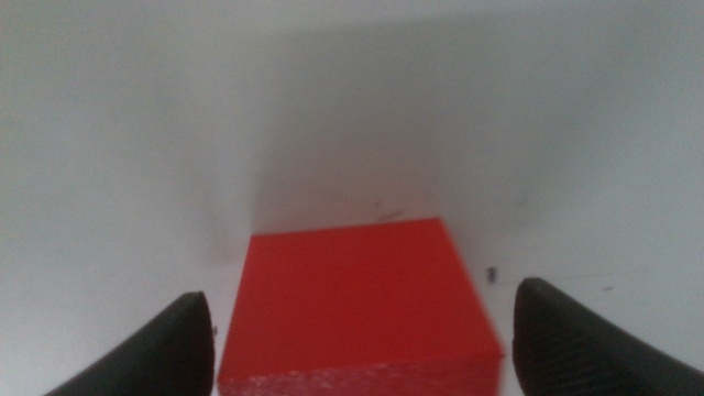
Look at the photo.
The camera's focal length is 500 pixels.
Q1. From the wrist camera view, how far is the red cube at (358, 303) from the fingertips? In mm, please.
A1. Approx. 15 millimeters

